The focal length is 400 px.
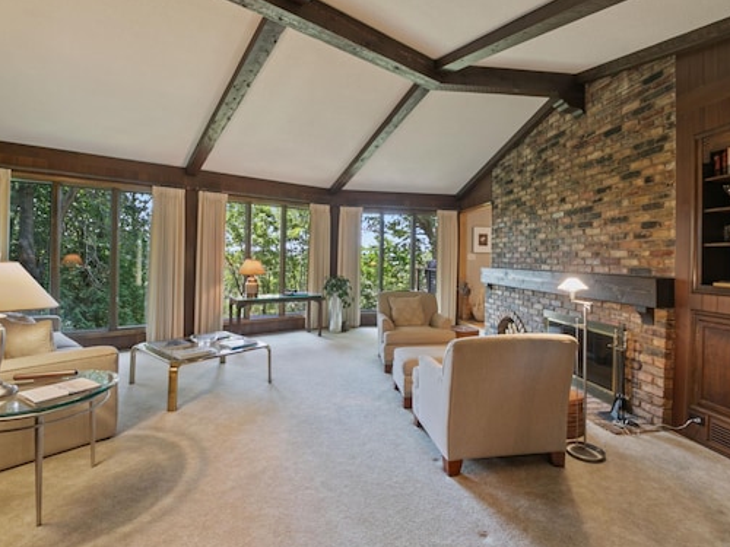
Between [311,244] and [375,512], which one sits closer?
[375,512]

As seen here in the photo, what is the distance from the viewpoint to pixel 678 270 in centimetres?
293

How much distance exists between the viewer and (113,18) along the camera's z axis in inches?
127

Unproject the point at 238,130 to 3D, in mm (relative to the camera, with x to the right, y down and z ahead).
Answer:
(-1577, -1787, 5024)

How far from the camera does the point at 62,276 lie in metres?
5.07

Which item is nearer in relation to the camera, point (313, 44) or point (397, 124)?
point (313, 44)

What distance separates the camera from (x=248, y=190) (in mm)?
6264

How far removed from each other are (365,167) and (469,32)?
10.6ft

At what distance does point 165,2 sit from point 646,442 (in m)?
4.84

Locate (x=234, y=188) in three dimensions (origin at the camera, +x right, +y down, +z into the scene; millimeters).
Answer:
(-2000, -1294, 6139)

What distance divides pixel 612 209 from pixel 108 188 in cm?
595

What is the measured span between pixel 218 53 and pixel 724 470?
16.5 feet

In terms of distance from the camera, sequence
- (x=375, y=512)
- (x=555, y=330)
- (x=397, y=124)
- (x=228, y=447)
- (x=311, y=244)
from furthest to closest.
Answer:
(x=311, y=244)
(x=397, y=124)
(x=555, y=330)
(x=228, y=447)
(x=375, y=512)

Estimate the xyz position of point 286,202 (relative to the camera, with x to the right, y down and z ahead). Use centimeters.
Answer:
(-131, -120, 674)

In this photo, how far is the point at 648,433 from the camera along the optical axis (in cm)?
289

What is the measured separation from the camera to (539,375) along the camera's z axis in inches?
90.9

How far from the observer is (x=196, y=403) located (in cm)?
342

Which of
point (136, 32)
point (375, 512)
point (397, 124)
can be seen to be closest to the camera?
point (375, 512)

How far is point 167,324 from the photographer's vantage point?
5513 mm

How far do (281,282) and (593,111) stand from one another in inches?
199

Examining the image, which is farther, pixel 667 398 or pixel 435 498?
pixel 667 398

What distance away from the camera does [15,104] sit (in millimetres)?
4012

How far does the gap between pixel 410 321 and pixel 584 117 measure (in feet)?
9.32
